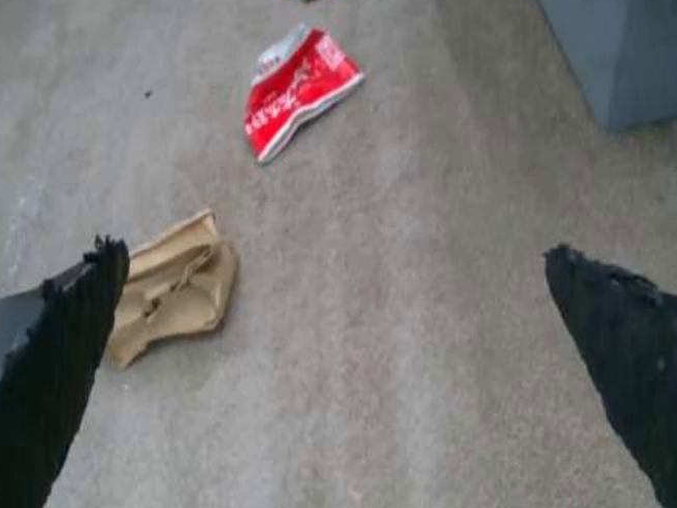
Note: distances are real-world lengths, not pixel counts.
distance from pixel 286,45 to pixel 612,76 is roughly 36.2 centimeters
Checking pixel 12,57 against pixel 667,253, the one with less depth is pixel 667,253.
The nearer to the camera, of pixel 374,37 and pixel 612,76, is pixel 612,76.
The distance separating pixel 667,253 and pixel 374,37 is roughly 41.9 centimeters.
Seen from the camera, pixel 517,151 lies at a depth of 55.0 centimeters.
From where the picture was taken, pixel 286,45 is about 63.4 centimeters away.
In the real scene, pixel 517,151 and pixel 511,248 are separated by 10.1 centimeters, point to point.
